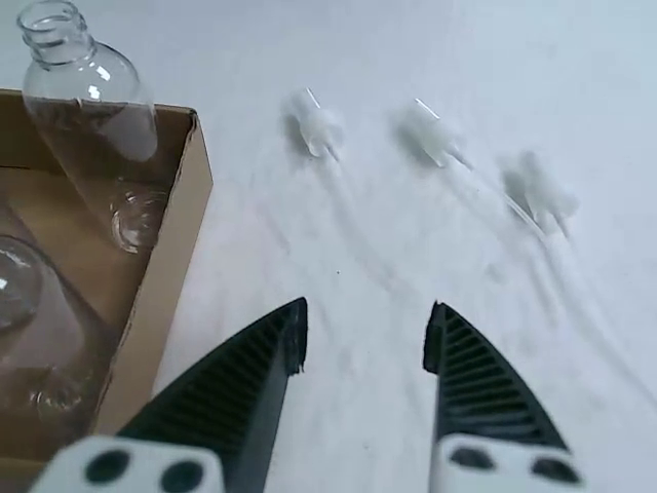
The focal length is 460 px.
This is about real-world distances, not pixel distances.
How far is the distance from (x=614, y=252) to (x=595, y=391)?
0.080 m

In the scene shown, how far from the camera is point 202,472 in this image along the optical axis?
2.83 inches

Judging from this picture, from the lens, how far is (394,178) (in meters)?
0.267

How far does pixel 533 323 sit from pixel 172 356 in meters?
0.170

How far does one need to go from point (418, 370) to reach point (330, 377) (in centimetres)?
4.0

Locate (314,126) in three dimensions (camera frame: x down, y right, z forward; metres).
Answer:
(-0.071, -0.014, 0.272)

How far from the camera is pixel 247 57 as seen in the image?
31.5 centimetres

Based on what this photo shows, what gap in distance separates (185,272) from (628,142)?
276mm

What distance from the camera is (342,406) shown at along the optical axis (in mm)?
200

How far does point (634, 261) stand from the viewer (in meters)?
0.246

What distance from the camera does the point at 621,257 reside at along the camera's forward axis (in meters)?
0.247

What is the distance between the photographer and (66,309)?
0.718 feet

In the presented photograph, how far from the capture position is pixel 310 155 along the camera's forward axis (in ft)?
0.897

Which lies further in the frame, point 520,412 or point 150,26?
point 150,26

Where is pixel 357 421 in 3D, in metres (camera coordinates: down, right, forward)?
(0.074, 0.008, 0.198)

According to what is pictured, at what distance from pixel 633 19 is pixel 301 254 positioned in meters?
0.330

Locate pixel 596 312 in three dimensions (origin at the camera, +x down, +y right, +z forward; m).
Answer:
(0.032, 0.127, 0.229)

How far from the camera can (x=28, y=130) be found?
237 millimetres

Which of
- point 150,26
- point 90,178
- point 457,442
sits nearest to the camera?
point 457,442

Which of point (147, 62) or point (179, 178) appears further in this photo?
point (147, 62)

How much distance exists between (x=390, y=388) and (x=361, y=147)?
143 mm

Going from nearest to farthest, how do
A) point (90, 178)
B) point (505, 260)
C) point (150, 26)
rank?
point (90, 178), point (505, 260), point (150, 26)
